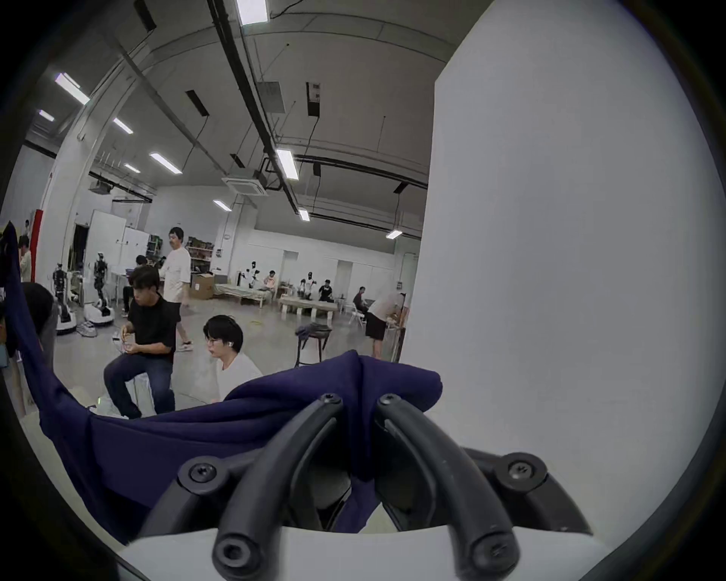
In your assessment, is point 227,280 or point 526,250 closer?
point 526,250

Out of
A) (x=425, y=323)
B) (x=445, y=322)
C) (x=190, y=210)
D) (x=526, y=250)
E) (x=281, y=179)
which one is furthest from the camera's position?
(x=190, y=210)

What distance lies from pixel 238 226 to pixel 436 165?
8.53 m

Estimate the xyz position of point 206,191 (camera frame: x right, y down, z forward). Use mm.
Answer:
(-6597, -4202, 6830)

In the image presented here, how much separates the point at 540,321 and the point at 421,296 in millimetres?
690

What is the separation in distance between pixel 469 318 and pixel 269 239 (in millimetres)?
8366

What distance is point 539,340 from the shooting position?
354 millimetres

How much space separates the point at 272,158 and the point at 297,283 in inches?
193.94

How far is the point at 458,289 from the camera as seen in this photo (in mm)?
729

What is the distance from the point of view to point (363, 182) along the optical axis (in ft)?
24.58

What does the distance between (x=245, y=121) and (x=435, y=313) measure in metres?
6.74

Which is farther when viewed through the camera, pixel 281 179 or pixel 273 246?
pixel 273 246

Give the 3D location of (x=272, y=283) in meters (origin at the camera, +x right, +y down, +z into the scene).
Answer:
(-3.407, -0.289, 7.660)

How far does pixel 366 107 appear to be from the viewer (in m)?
3.68

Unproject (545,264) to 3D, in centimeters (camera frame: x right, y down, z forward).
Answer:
(40.9, -5.9, 36.7)

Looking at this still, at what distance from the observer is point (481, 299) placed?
59.5cm

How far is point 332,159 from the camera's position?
379.3cm

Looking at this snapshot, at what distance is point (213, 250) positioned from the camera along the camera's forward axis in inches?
286.79

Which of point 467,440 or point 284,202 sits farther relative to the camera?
point 284,202

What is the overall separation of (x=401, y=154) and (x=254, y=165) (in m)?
5.37

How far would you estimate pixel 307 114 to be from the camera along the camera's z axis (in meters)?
4.02

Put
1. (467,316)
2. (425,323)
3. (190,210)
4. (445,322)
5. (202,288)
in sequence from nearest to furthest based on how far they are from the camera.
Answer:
(467,316) < (445,322) < (425,323) < (202,288) < (190,210)

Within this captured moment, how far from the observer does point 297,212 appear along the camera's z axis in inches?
291.22
